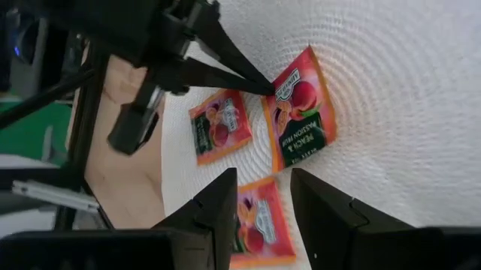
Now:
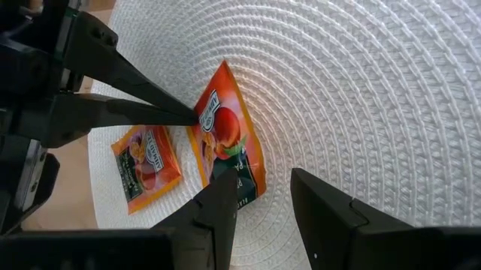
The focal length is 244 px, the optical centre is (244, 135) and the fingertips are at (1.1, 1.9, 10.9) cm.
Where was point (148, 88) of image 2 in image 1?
[243, 61]
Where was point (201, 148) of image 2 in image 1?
[273, 115]
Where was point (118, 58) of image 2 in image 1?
[224, 34]
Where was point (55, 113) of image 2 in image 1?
[183, 70]
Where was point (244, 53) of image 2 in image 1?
[324, 43]
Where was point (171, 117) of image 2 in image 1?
[256, 87]
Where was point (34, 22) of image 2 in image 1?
[179, 4]
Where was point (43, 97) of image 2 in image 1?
[176, 58]
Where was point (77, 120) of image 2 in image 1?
[193, 78]
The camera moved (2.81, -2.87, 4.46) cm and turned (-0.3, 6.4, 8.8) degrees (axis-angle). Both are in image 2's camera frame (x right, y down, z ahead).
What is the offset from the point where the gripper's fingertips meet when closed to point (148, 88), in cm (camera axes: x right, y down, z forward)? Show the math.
In image 1: (243, 61)
Lens distortion: small
Without the rotation = (243, 61) rotated by (0.3, -6.4, -8.8) degrees = (204, 62)
Shift in x = 204 - 148 = 56 px
Pixels from centre = 204 - 244 = -40 px
Depth = (focal length * move right - pixels from centre * move ahead) / shift = (244 * 2.81 - (-40) * 4.46) / 56 = (685.64 - (-178.4)) / 56 = 864.04 / 56 = 15.4 cm
Right of the camera = (x - centre x) * depth / focal length = (148 - 244) * 15.4 / 244 = -6.1 cm
Down from the camera = (y - centre y) * depth / focal length = (88 - 135) * 15.4 / 244 = -3.0 cm
From the fingertips = (right, down, depth) - fingertips = (-6.1, -3.0, 15.4) - (1.1, 1.9, 10.9) = (-7.2, -4.9, 4.5) cm
Between the fingers? no
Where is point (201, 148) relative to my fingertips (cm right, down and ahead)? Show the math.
In image 1: (273, 115)
Lens distortion: small
Without the rotation = (273, 115) rotated by (0.3, -6.4, -8.8) degrees = (242, 112)
Shift in x = 242 - 201 = 41 px
Pixels from centre = 242 - 244 = -2 px
Depth = (focal length * move right - pixels from centre * move ahead) / shift = (244 * 2.81 - (-2) * 4.46) / 41 = (685.64 - (-8.92)) / 41 = 694.56 / 41 = 16.9 cm
Right of the camera = (x - centre x) * depth / focal length = (201 - 244) * 16.9 / 244 = -3.0 cm
Down from the camera = (y - centre y) * depth / focal length = (148 - 135) * 16.9 / 244 = 0.9 cm
From the fingertips = (right, down, depth) - fingertips = (-3.0, 0.9, 16.9) - (1.1, 1.9, 10.9) = (-4.1, -1.0, 6.0) cm
Between the fingers? no
